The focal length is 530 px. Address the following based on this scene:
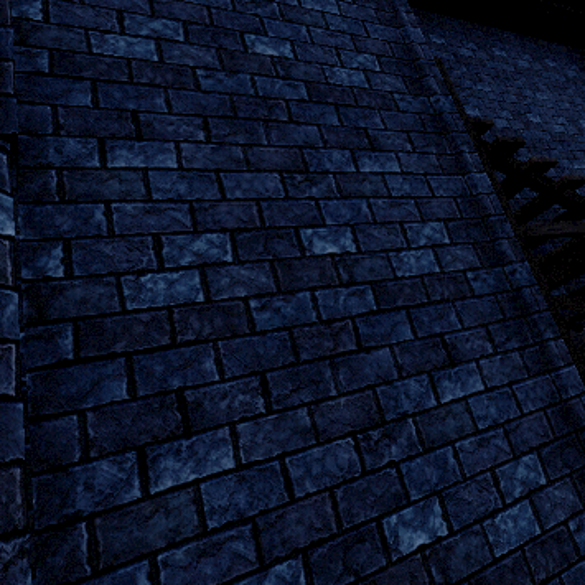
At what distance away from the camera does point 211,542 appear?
2.27 metres

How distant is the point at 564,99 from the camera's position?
8899 millimetres

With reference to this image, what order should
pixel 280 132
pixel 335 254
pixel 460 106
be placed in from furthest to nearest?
pixel 460 106
pixel 280 132
pixel 335 254

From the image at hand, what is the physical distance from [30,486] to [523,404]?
251 cm

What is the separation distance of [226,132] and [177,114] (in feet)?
0.93

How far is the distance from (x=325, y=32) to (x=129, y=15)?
142 centimetres

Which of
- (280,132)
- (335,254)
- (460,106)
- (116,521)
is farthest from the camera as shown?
(460,106)

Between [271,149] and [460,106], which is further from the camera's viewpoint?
[460,106]

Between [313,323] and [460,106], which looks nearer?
[313,323]

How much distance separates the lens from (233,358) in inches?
101

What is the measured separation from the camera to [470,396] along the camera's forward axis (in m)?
2.99

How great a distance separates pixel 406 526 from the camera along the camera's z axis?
257 cm

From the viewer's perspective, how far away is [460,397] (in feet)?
9.71

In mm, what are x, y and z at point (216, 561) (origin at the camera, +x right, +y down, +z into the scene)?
(-265, 1004, 2251)

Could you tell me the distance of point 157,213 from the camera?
270 centimetres

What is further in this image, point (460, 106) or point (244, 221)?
point (460, 106)

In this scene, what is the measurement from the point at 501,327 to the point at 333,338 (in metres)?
1.22

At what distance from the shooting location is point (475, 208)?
11.9 ft

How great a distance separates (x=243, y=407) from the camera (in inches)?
98.5

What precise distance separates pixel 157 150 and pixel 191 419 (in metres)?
1.38

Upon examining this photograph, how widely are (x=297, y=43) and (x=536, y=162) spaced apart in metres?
2.33

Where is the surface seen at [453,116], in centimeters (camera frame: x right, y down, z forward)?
(129, -141, 392)

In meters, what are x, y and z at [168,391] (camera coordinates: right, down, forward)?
(-0.50, 0.40, 2.41)
